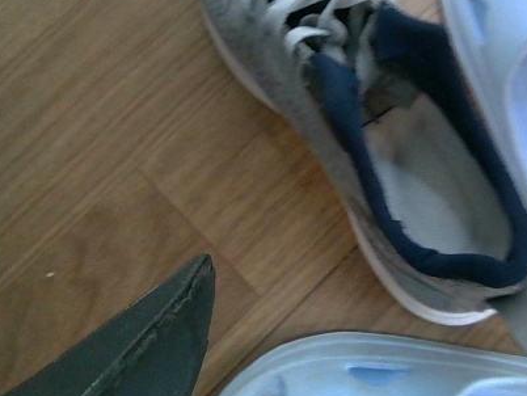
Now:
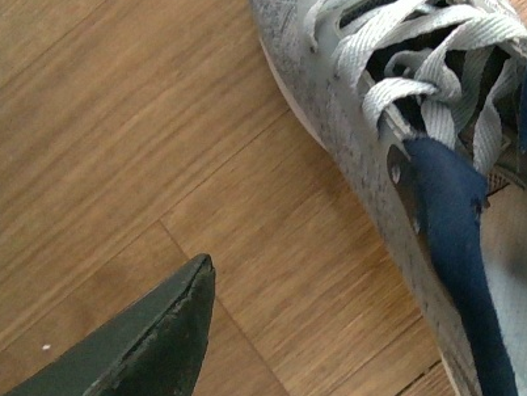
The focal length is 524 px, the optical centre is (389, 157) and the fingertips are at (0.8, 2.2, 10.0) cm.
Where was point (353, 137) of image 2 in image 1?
[279, 71]
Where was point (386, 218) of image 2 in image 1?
[304, 119]
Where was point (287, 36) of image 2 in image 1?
[231, 12]
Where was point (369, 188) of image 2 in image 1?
[292, 103]
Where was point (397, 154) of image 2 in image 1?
[306, 68]
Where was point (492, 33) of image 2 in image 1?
out of view
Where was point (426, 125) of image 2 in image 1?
[324, 51]
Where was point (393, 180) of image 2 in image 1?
[306, 85]
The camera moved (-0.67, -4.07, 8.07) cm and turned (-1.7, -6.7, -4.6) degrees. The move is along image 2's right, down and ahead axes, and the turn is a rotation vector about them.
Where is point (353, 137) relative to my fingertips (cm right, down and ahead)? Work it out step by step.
Same point in image 1: (279, 71)
Lens distortion: small
Corrected for the turn = (279, 71) rotated by (1.7, 6.7, 4.6) degrees = (349, 50)
Shift in y = 50 − 137 = -87 px
Pixels from centre = 50 − 157 = -107 px
Depth = (focal length × move down − pixels from centre × move ahead) ÷ shift = (524 × (-4.07) − (-107) × 8.07) ÷ (-87) = (-2132.68 − (-863.49)) ÷ (-87) = -1269.19 ÷ (-87) = 14.6 cm
Right of the camera = (x − centre x) × depth ÷ focal length = (353 − 389) × 14.6 ÷ 524 = -1.0 cm
Down from the camera = (y − centre y) × depth ÷ focal length = (137 − 157) × 14.6 ÷ 524 = -0.6 cm
From the fingertips = (right, down, depth) − fingertips = (-1.0, -0.6, 14.6) − (0.8, 2.2, 10.0) = (-1.8, -2.8, 4.6) cm
If I closed now, would that point be between the fingertips? no
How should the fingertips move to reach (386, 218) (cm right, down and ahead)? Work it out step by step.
Same point in image 1: (304, 119)
Lens distortion: small
Corrected for the turn = (304, 119) rotated by (1.7, 6.7, 4.6) degrees = (370, 100)
Shift in y = 100 − 218 = -118 px
Pixels from centre = 100 − 157 = -57 px
Depth = (focal length × move down − pixels from centre × move ahead) ÷ shift = (524 × (-4.07) − (-57) × 8.07) ÷ (-118) = (-2132.68 − (-459.99)) ÷ (-118) = -1672.69 ÷ (-118) = 14.2 cm
Right of the camera = (x − centre x) × depth ÷ focal length = (386 − 389) × 14.2 ÷ 524 = -0.1 cm
Down from the camera = (y − centre y) × depth ÷ focal length = (218 − 157) × 14.2 ÷ 524 = 1.7 cm
From the fingertips = (right, down, depth) − fingertips = (-0.1, 1.7, 14.2) − (0.8, 2.2, 10.0) = (-0.9, -0.5, 4.2) cm
If I closed now, would that point be between the fingertips? no
